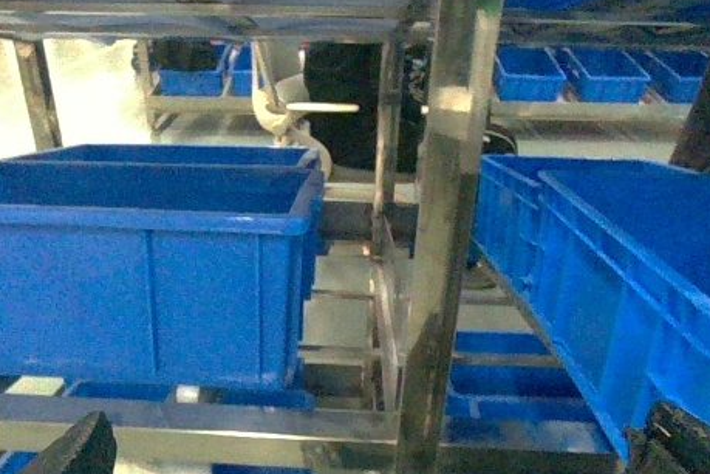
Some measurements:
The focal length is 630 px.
- Distance from the end of the fingers to the blue tray at (x=665, y=298), please. Answer in cm. Answer in JSON.
- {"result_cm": 41.6}
